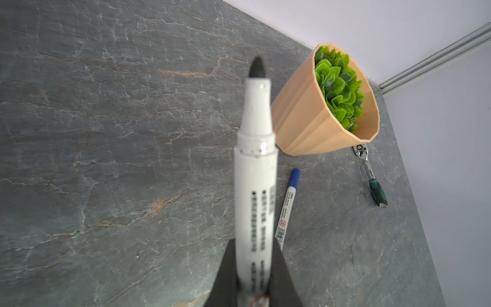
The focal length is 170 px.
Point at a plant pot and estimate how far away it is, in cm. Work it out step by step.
Pixel: (309, 130)
Opposite edges: (310, 54), (333, 150)
Size in the image = sqrt((333 - 310)^2 + (150 - 54)^2) = 99 px
Actual size: about 12.0 cm
Distance = focal length * actual size / size in the image = 170 * 12.0 / 99 = 20.6 cm
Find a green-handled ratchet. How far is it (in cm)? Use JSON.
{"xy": [360, 150], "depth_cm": 40.9}
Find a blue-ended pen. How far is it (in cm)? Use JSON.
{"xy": [295, 173], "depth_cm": 29.6}
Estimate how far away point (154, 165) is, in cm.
20.4
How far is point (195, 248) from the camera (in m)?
0.20
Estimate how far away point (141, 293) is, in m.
0.17
